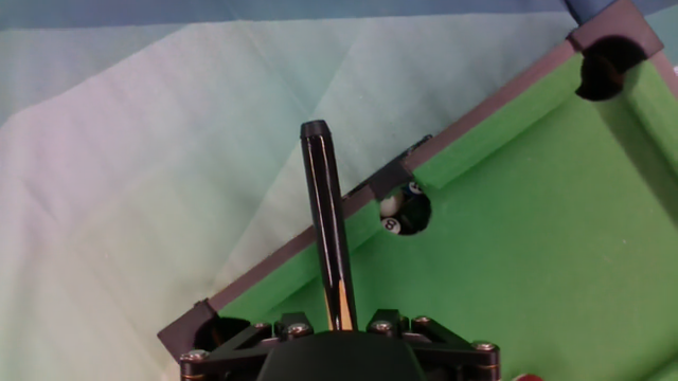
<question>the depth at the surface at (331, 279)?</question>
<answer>27.3 cm</answer>
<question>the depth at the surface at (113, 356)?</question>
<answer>38.2 cm</answer>
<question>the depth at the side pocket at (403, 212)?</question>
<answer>33.7 cm</answer>
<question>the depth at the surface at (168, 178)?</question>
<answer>37.0 cm</answer>
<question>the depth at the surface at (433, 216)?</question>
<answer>30.8 cm</answer>
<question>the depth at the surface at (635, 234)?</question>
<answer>30.0 cm</answer>
